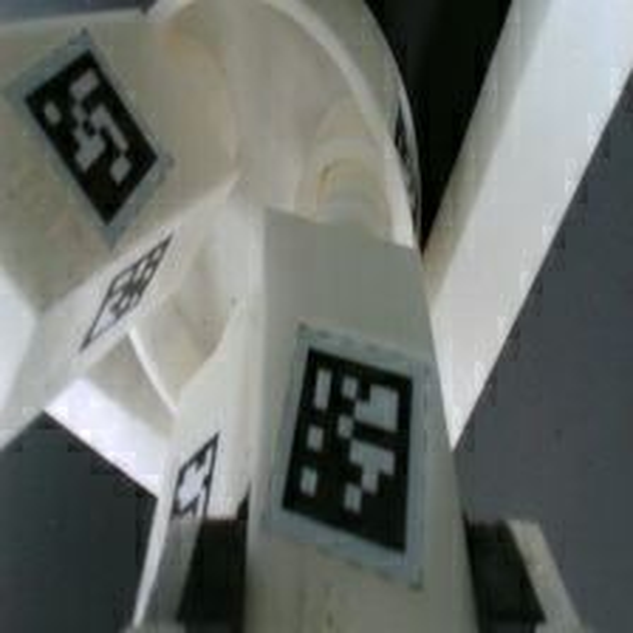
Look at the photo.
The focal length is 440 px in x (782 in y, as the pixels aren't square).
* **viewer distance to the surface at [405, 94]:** 5.3 inches
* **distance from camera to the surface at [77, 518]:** 9.9 inches
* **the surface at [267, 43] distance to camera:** 5.2 inches
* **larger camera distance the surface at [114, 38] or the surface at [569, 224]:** the surface at [569, 224]
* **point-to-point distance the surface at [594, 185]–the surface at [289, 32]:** 3.8 inches
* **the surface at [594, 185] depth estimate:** 5.5 inches
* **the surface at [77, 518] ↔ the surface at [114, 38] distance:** 7.9 inches
